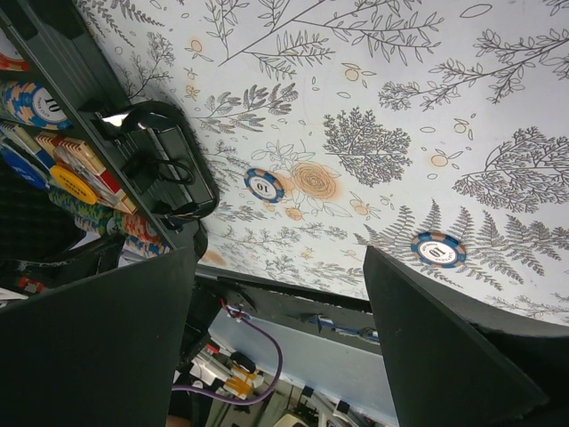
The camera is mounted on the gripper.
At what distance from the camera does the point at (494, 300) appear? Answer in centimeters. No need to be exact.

28 centimeters.

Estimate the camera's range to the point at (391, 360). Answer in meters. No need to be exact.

0.11 meters.

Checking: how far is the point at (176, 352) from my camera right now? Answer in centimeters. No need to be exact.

12 centimeters.

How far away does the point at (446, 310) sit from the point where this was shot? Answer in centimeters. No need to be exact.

8 centimeters.

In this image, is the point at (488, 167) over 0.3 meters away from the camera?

No.

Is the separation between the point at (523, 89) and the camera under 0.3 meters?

Yes.

